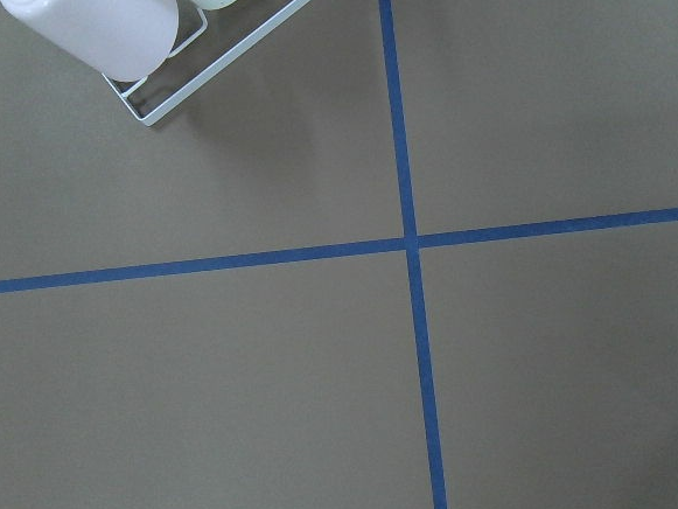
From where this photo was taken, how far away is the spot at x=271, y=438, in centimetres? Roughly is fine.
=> Approximately 42 centimetres.
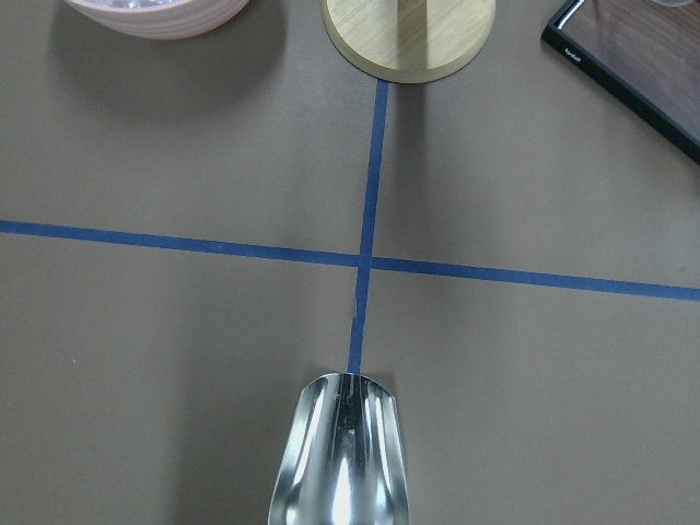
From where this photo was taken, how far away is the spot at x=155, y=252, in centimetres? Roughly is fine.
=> Approximately 41 centimetres.
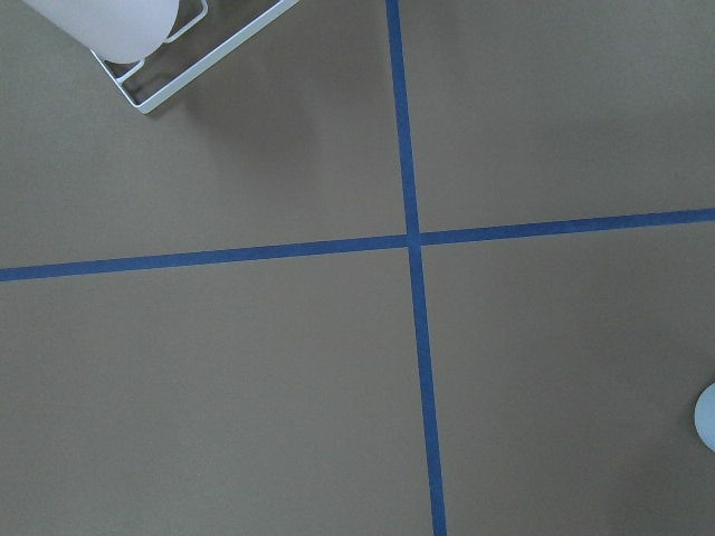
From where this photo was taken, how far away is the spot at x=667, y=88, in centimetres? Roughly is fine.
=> Approximately 40 centimetres.
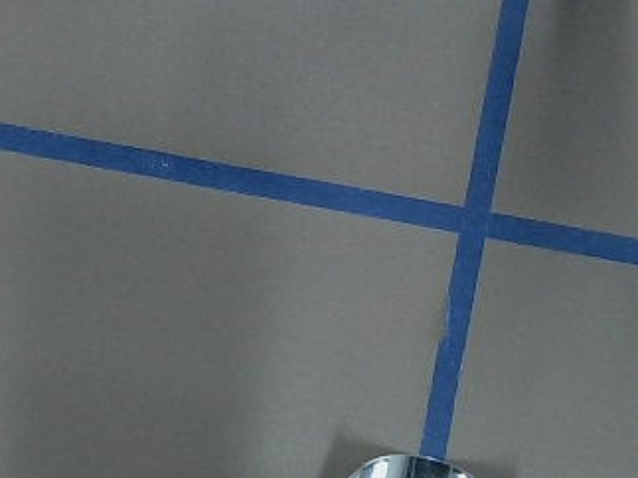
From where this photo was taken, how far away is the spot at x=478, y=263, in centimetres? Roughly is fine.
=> Approximately 34 centimetres.
